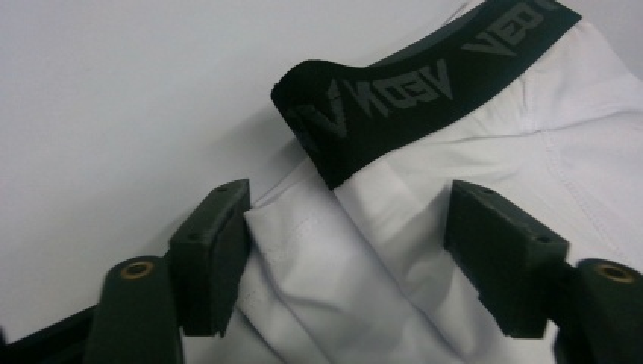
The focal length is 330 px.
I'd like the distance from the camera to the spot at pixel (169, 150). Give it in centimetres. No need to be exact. Its depth is about 12 centimetres.
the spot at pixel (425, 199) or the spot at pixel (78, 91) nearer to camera Going with the spot at pixel (425, 199).
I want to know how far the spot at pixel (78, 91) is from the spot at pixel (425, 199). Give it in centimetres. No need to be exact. 13 centimetres
